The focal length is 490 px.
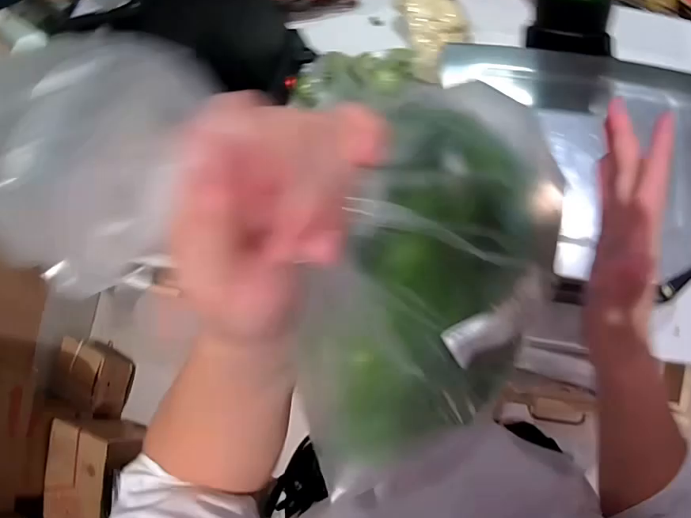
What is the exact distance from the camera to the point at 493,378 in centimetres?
26.0

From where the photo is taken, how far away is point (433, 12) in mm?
648

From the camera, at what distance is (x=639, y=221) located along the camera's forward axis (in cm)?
24.3

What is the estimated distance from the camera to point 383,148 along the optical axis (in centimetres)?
17.8
